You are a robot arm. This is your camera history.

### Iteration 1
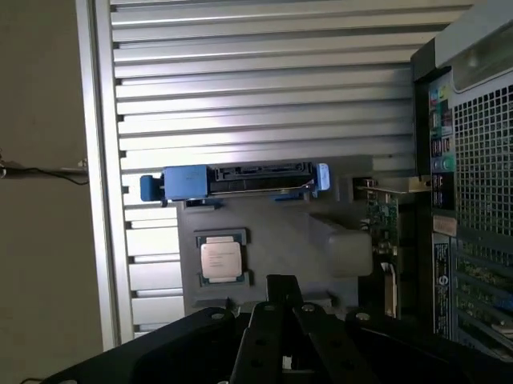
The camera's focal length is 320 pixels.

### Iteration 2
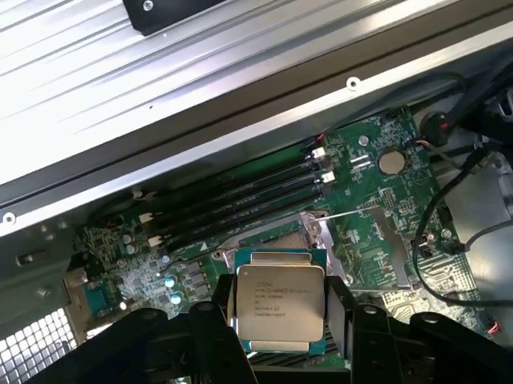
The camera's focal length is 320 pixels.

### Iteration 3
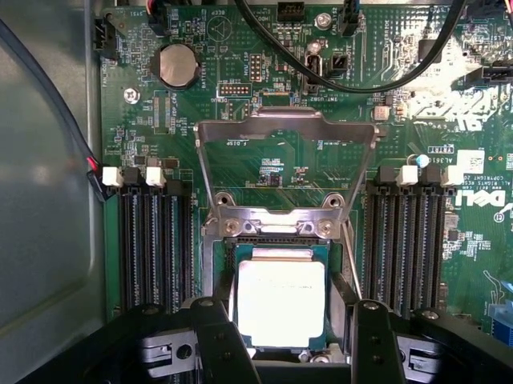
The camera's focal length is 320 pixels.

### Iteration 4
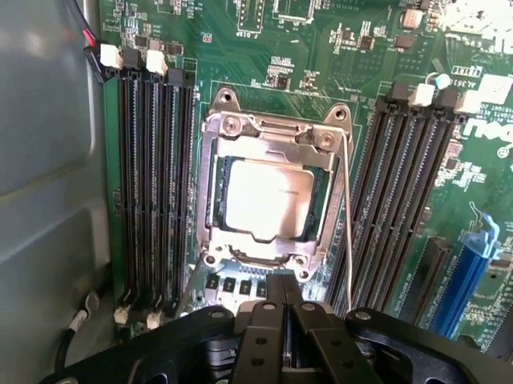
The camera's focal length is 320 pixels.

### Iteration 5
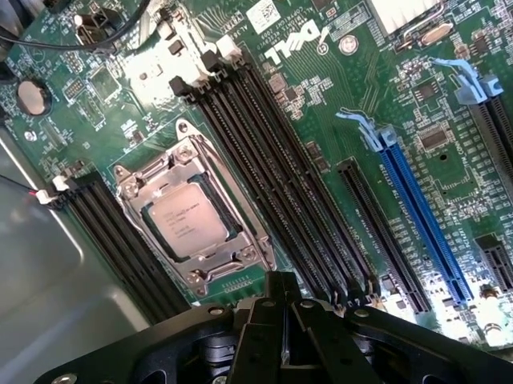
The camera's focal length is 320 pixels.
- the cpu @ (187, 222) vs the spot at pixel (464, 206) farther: The cpu @ (187, 222)
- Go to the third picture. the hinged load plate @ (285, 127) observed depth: 10.3cm
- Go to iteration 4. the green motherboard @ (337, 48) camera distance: 14.4cm
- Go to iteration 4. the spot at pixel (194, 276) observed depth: 19.6cm
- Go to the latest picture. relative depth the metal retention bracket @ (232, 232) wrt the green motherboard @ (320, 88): 3.6cm
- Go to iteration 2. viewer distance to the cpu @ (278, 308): 13.7cm
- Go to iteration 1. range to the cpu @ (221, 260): 32.6cm
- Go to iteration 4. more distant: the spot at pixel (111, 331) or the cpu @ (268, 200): The spot at pixel (111, 331)
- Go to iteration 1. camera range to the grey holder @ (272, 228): 34.0cm
